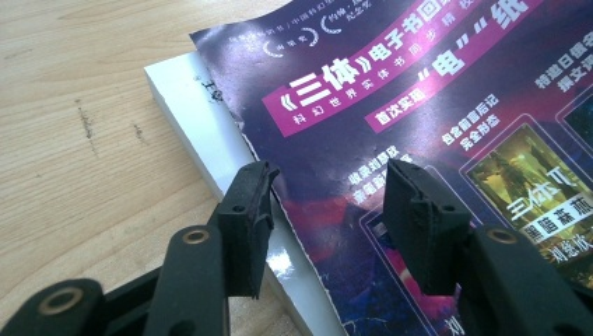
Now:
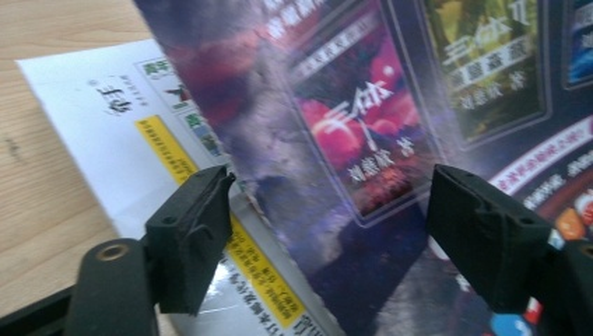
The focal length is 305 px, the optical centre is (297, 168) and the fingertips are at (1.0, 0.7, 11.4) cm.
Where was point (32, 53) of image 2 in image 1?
[147, 56]
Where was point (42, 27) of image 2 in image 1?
[152, 33]
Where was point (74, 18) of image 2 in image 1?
[174, 22]
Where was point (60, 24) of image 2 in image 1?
[164, 28]
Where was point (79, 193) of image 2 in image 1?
[188, 168]
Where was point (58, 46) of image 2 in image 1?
[164, 47]
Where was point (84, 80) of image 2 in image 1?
[192, 76]
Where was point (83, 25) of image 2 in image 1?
[180, 28]
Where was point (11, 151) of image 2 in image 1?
[137, 135]
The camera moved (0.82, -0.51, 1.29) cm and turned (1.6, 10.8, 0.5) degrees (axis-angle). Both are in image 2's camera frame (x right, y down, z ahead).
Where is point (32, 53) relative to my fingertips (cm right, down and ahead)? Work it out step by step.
Same point in image 1: (147, 56)
Lens distortion: small
Without the rotation = (147, 56) rotated by (-1.6, -10.8, -0.5) degrees = (68, 54)
Shift in x = 68 - 32 = 36 px
Pixels from centre = 68 - 297 = -229 px
Depth = (focal length * move right - pixels from centre * move ahead) / shift = (305 * 0.82 - (-229) * 1.29) / 36 = (250.1 - (-295.41)) / 36 = 545.51 / 36 = 15.2 cm
Right of the camera = (x - centre x) * depth / focal length = (32 - 297) * 15.2 / 305 = -13.2 cm
Down from the camera = (y - centre y) * depth / focal length = (53 - 168) * 15.2 / 305 = -5.7 cm
From the fingertips = (right, down, depth) - fingertips = (-13.2, -5.7, 15.2) - (1.0, 0.7, 11.4) = (-14.2, -6.4, 3.8) cm
Between the fingers? no
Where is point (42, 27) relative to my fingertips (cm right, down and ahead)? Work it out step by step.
Same point in image 1: (152, 33)
Lens distortion: small
Without the rotation = (152, 33) rotated by (-1.6, -10.8, -0.5) degrees = (75, 29)
Shift in x = 75 - 42 = 33 px
Pixels from centre = 75 - 297 = -222 px
Depth = (focal length * move right - pixels from centre * move ahead) / shift = (305 * 0.82 - (-222) * 1.29) / 33 = (250.1 - (-286.38)) / 33 = 536.48 / 33 = 16.3 cm
Right of the camera ~ -13.8 cm
Down from the camera ~ -7.6 cm
From the fingertips = (right, down, depth) - fingertips = (-13.8, -7.6, 16.3) - (1.0, 0.7, 11.4) = (-14.8, -8.3, 4.9) cm
Between the fingers? no
